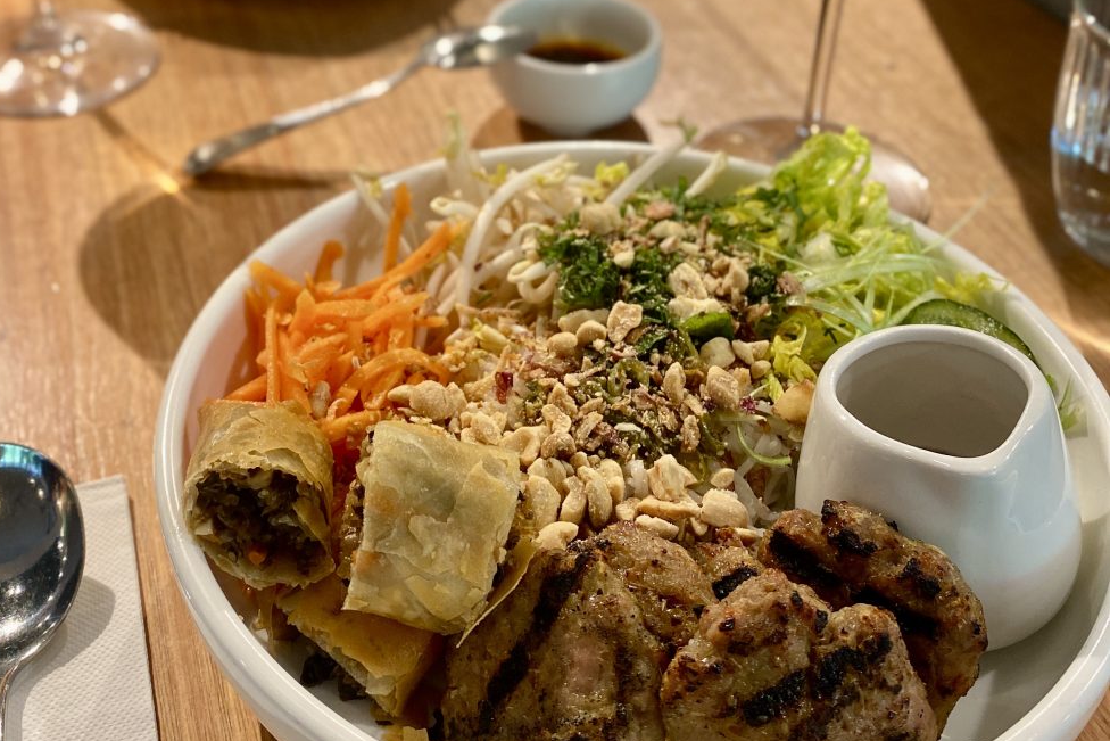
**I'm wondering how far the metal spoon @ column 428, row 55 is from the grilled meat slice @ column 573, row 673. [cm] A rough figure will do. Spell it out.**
thirty-two centimetres

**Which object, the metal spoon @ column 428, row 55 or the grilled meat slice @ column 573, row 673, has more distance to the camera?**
the metal spoon

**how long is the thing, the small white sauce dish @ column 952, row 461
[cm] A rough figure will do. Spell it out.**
eight centimetres

